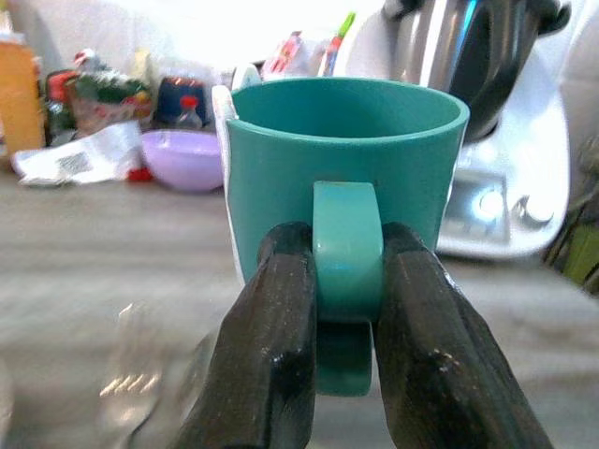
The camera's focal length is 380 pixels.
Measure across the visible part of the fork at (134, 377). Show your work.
Physical span ≈ 3.1 cm
Edges: (107, 371), (160, 384)
Apparent span = √((160 − 107)² + (384 − 371)²) = 55 px
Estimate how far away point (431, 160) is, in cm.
10.3
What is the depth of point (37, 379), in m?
0.196
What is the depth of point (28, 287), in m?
0.266
